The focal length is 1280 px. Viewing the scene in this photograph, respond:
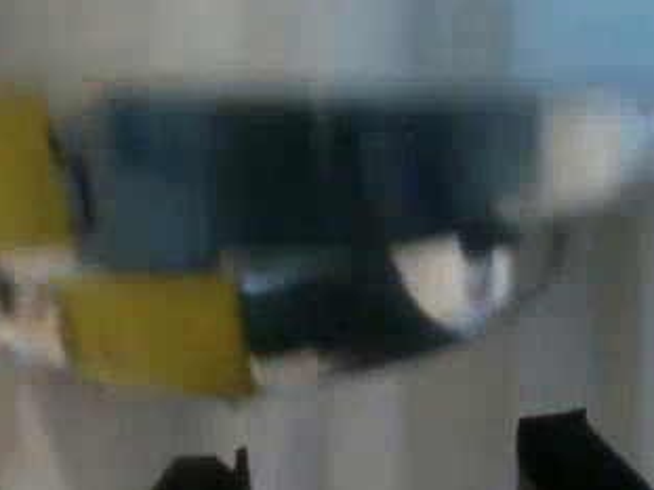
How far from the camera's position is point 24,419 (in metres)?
0.206

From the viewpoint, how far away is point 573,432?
4.04 inches

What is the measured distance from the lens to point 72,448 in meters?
0.206

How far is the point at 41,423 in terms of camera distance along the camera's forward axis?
20.6 centimetres

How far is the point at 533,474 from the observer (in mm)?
99

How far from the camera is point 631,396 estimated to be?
19.4 cm
